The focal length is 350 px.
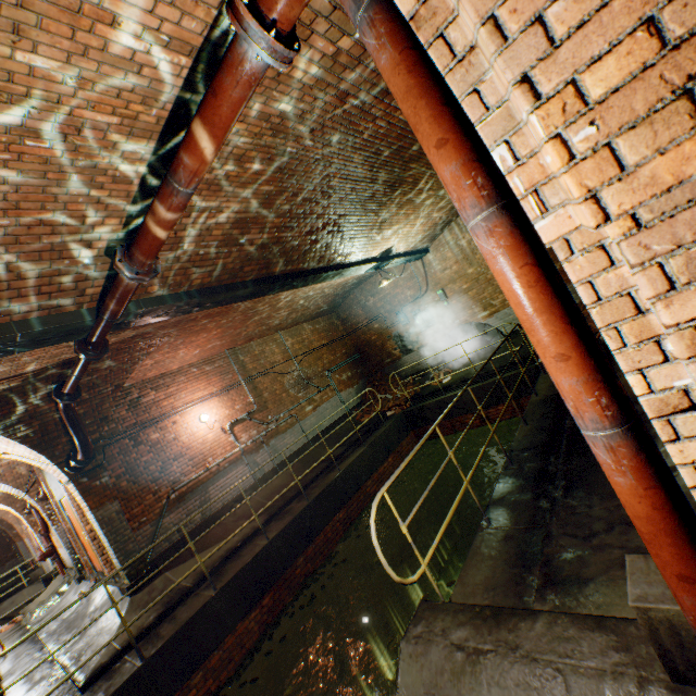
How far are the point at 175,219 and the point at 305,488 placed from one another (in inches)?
307

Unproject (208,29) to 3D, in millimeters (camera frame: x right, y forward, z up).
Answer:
(-874, 2176, 1989)

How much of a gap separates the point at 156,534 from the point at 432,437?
7996 mm

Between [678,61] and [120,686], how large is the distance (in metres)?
7.77

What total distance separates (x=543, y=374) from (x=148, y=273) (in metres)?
7.95

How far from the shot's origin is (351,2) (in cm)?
148

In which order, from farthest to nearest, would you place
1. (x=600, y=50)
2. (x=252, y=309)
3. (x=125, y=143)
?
(x=252, y=309), (x=125, y=143), (x=600, y=50)

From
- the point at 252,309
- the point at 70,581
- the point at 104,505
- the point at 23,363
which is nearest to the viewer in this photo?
the point at 23,363

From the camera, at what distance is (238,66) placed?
1.91 meters

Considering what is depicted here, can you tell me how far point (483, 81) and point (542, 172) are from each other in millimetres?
354

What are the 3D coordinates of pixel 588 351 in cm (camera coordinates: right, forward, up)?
(95, 137, -2)

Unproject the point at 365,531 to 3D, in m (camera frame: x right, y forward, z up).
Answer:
(0.46, 8.83, -4.65)

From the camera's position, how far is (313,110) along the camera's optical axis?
337 centimetres

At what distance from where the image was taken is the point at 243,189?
4.01 meters

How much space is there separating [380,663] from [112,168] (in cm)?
1009

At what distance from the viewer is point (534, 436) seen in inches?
214

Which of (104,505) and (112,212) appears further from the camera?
(104,505)

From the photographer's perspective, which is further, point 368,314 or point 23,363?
point 368,314

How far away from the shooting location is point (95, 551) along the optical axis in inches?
332

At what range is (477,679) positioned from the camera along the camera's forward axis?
229cm

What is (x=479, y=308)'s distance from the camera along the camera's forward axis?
1155 centimetres

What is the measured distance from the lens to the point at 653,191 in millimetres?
860

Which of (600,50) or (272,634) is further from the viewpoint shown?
(272,634)
